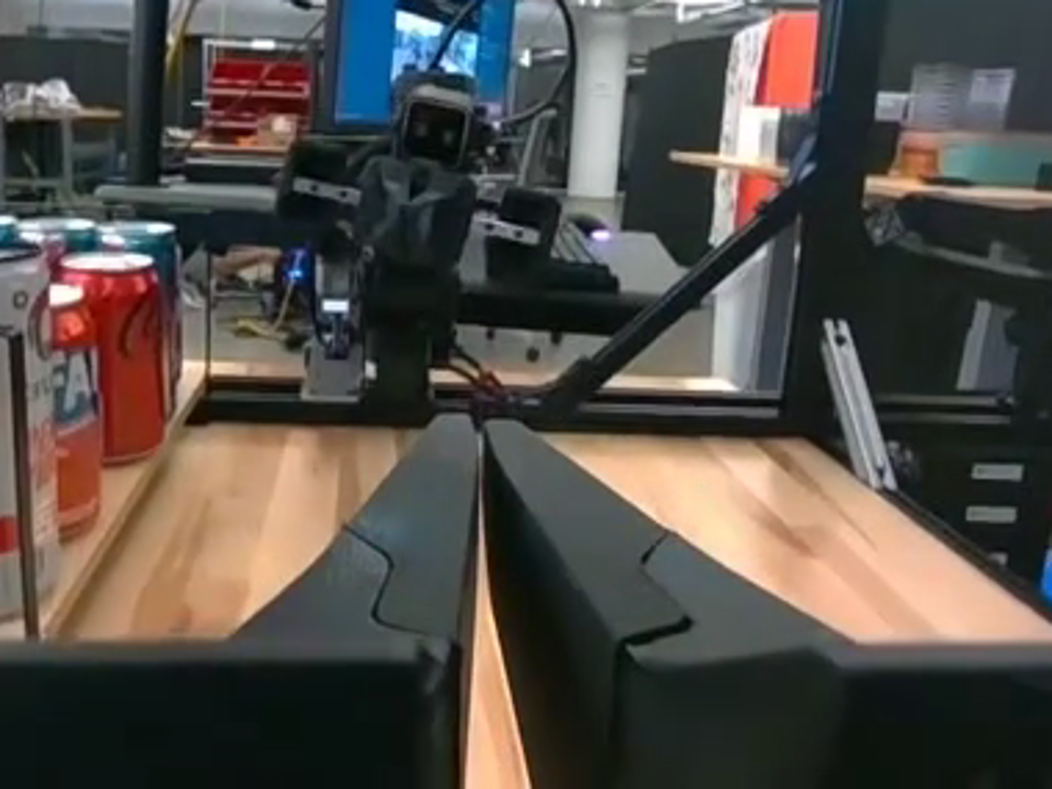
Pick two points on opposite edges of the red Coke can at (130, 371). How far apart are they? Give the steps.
True size ≈ 12.7 cm
Edge pixels: (104, 253), (150, 456)
Size in pixels = sqrt((150 - 104)^2 + (456 - 253)^2) = 208 px
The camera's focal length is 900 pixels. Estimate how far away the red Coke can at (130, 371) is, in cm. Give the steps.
Depth = focal length * true size / size in pixels = 900 * 12.7 / 208 = 55.0 cm
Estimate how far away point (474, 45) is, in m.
1.437
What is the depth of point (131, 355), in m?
0.524
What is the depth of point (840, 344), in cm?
74.9
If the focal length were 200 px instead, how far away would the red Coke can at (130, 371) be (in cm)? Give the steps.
Depth = focal length * true size / size in pixels = 200 * 12.7 / 208 = 12.2 cm
